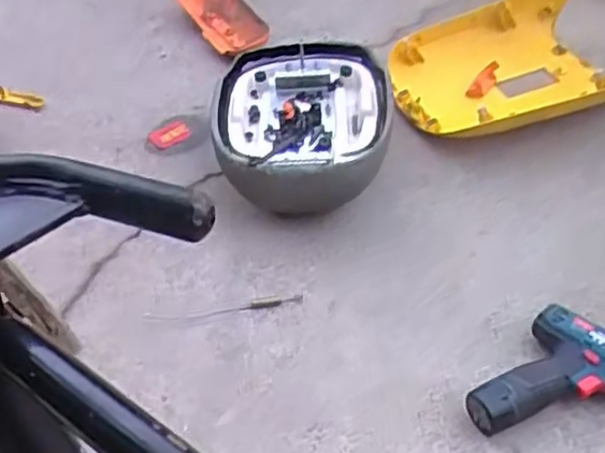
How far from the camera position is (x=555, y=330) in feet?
2.824

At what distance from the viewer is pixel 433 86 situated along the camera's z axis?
48.68 inches

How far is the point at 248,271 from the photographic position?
1022 mm

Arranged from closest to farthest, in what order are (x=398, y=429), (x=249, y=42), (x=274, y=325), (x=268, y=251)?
(x=398, y=429), (x=274, y=325), (x=268, y=251), (x=249, y=42)

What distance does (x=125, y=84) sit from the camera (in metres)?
1.221

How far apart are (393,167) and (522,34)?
414 millimetres

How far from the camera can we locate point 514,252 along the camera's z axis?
1002 mm

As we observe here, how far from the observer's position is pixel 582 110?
44.83 inches

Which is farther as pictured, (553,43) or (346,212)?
(553,43)

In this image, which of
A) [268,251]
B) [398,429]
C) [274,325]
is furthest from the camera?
[268,251]

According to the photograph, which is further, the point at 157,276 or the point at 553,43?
the point at 553,43

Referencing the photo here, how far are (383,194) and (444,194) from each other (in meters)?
0.090

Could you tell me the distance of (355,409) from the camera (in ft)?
2.785

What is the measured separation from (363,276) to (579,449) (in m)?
0.338

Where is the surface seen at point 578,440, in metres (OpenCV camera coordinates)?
(0.298, 0.232, 0.804)

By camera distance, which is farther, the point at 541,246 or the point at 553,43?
the point at 553,43

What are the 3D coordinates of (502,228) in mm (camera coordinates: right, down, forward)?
(279, 2, 1033)

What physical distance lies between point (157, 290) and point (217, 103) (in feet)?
1.254

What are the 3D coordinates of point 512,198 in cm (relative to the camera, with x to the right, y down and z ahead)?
(30.2, -4.1, 106.8)

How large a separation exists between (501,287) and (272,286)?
30.1 cm

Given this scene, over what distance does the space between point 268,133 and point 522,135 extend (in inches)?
15.35

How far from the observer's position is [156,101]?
124.1 centimetres

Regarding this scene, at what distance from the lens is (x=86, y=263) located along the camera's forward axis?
103.6 centimetres
